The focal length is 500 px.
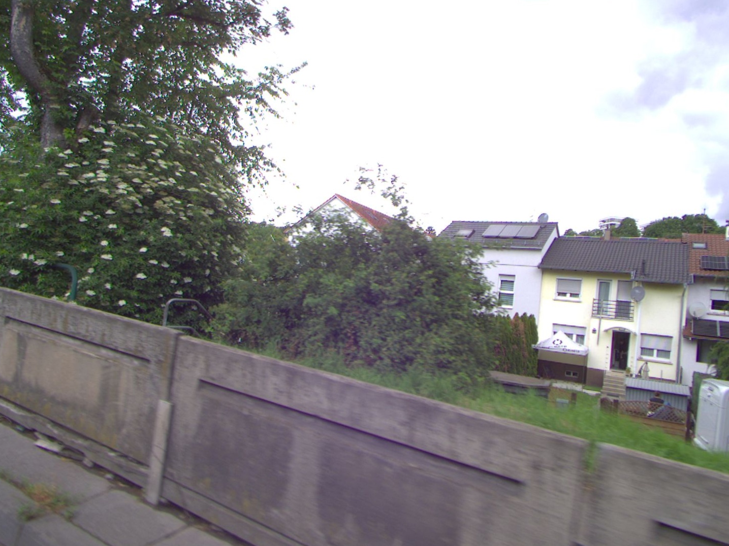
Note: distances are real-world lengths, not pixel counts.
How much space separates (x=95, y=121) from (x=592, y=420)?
18.7 metres

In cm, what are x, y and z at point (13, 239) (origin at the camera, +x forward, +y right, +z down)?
(827, -572, -53)

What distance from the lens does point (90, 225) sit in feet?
28.4

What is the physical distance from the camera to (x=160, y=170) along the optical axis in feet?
28.7

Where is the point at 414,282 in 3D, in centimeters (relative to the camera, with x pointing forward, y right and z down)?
(659, 65, 13)

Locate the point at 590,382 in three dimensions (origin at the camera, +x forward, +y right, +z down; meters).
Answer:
(28.56, 12.96, 6.10)

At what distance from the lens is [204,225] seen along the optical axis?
8735mm

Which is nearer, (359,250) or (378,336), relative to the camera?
(378,336)

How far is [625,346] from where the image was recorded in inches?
1175

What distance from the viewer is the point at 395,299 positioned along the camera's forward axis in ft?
19.6

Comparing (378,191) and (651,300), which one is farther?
(651,300)

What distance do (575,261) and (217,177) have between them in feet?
82.4

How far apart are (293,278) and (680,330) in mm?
25825

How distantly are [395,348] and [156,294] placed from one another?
514cm

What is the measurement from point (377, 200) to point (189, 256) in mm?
3811

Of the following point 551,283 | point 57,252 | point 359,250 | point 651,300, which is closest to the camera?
point 359,250

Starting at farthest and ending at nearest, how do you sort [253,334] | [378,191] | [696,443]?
[696,443]
[253,334]
[378,191]

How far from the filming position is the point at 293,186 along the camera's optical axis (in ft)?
51.4

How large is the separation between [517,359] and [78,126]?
2140cm

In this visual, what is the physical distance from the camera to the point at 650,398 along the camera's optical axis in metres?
17.2

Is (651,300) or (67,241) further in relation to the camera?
(651,300)

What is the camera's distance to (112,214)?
27.6ft

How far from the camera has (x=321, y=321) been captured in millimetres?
6203
